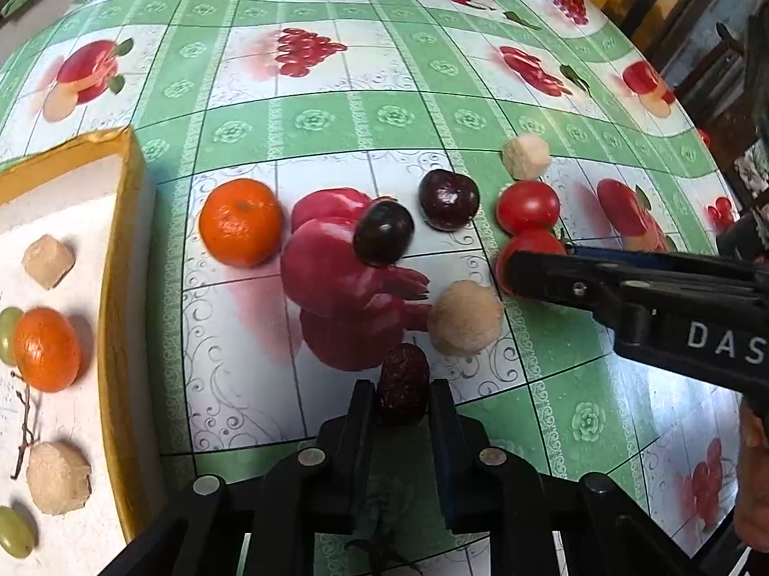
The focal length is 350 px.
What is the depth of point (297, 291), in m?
0.14
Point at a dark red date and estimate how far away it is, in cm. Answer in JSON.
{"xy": [402, 391], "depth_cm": 11.4}
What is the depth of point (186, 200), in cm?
14.6
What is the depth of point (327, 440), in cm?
9.2
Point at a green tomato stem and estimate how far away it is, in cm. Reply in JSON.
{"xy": [382, 549], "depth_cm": 10.7}
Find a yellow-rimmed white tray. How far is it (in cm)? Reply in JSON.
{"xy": [119, 245], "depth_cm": 9.4}
